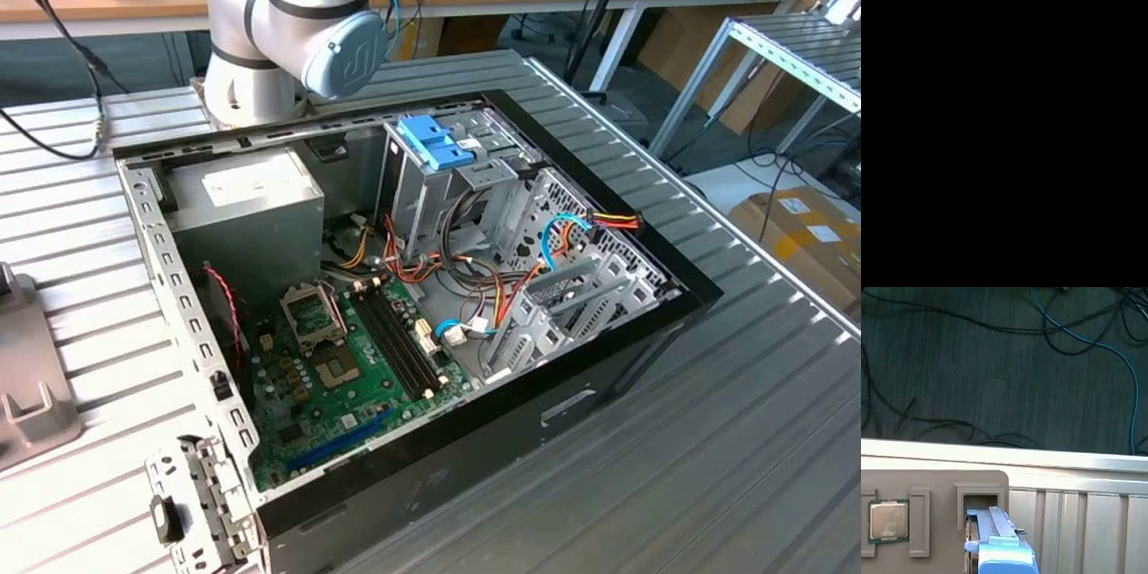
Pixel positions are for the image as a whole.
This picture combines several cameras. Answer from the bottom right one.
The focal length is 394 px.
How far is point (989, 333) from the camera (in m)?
1.224
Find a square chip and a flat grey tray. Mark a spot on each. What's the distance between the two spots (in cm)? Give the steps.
Square chip: at (888, 520), depth ≈ 34.4 cm
Flat grey tray: at (941, 490), depth ≈ 35.5 cm
Offset in the image plane ≈ 5.3 cm
Depth offset = 35.5 - 34.4 = 1.1 cm
Straight-line distance = sqrt(offset in the image plane^2 + depth offset^2) = sqrt(5.3^2 + 1.1^2) = 5.4 cm
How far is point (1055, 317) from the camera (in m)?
1.236
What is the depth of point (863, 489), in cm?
34.6
